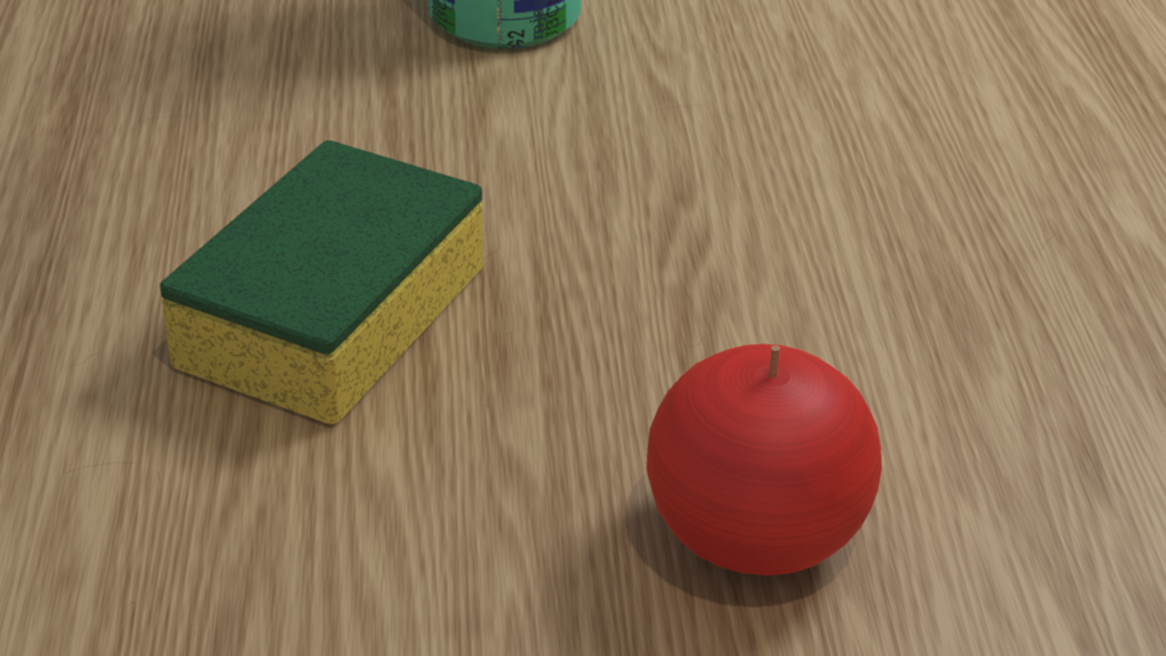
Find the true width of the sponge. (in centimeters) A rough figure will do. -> I'd estimate 8 cm.
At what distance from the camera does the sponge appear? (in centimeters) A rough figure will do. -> 62 cm, roughly.
